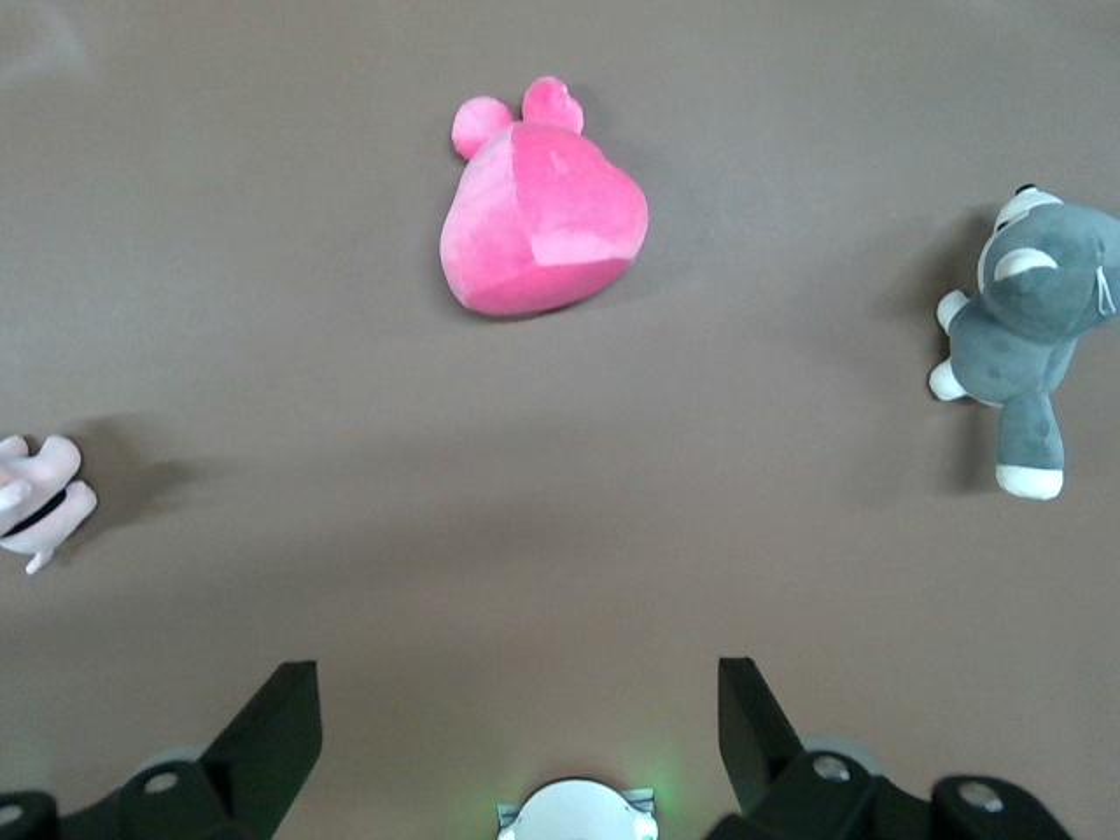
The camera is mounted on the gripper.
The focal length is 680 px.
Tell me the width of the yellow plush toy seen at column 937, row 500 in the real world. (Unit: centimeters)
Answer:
No yellow plush toy visible
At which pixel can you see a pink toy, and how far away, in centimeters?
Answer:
column 545, row 219, 54.6 cm
